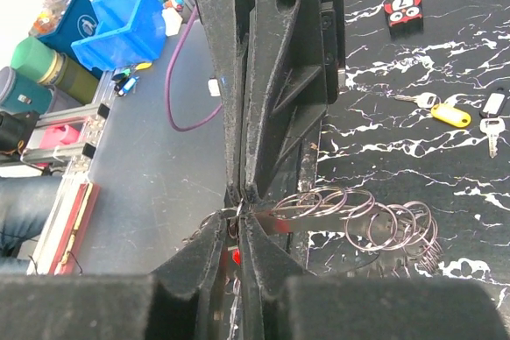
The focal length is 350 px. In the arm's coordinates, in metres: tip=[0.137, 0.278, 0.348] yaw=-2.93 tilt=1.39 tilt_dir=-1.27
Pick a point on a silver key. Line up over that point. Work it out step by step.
Silver key: pixel (491, 126)
Where the gripper would land: (360, 308)
Error right in the picture ≈ 0.193 m
Error up in the picture ≈ 0.199 m
Picture right, in the arm's axes = (cos(yaw), sin(yaw)) = (cos(-2.93), sin(-2.93)) = (-0.978, -0.210)
Picture up, in the arm's axes = (-sin(yaw), cos(yaw)) = (0.210, -0.978)
Move = error right × picture right + error up × picture up = 0.193 × (-0.978, -0.210) + 0.199 × (0.210, -0.978) = (-0.147, -0.235) m
Target = tip + move = (0.137, 0.278) + (-0.147, -0.235) = (-0.010, 0.043) m
Length of the move = √((-0.147)² + (-0.235)²) = 0.277 m
Lined up already (within 0.02 m)? 0.277 ≥ 0.02, so no
